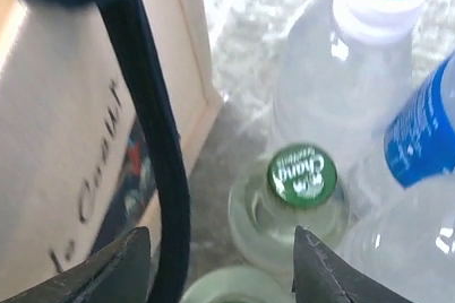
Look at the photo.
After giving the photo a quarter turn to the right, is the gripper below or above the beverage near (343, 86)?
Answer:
above
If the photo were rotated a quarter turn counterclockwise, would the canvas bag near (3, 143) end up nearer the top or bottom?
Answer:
bottom
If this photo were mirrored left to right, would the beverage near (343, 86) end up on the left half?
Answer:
yes
